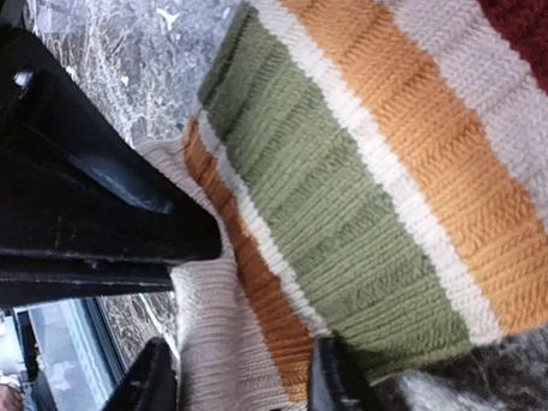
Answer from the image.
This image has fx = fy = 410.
Prompt: Which is farther from the spot the photo was taken from, the spot at pixel [137, 319] or the spot at pixel [49, 246]?
Response: Probably the spot at pixel [137, 319].

Prompt: What distance separates the spot at pixel [365, 53] from the camera?
Response: The depth is 6 cm.

Prompt: Which is nearest the camera out of the spot at pixel [109, 186] and the spot at pixel [355, 72]?
Response: It looks like the spot at pixel [355, 72] is nearer.

